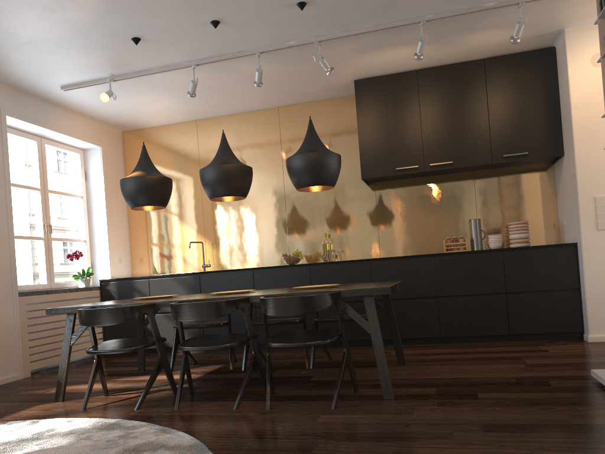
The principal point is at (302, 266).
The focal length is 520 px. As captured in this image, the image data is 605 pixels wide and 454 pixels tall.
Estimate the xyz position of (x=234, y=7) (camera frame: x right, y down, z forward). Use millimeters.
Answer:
(-500, -1908, 3861)

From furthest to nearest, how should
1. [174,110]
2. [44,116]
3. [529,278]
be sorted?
[174,110], [44,116], [529,278]

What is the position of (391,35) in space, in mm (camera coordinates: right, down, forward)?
(768, -1996, 4515)

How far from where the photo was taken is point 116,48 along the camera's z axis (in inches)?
173

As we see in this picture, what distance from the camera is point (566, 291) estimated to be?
4.81 metres

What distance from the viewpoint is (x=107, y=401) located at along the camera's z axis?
3.67 meters

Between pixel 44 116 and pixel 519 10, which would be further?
pixel 44 116

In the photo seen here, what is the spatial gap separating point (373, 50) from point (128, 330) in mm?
3967

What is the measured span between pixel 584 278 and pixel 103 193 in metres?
5.27

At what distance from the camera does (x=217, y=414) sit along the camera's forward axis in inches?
123

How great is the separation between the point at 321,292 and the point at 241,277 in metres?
2.47

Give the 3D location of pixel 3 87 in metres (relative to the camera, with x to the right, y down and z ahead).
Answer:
(-2.83, -1.69, 4.95)

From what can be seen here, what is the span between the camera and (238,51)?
15.1ft

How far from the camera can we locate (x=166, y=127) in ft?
21.7

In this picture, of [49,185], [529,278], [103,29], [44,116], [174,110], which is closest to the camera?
[103,29]

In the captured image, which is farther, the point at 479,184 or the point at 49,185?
the point at 49,185

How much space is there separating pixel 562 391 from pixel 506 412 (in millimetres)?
578

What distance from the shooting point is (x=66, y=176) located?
1934 inches

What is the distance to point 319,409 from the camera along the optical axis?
304 centimetres

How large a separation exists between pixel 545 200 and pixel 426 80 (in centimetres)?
176

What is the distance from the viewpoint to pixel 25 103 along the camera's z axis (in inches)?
205

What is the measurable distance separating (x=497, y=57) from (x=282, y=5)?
2425mm
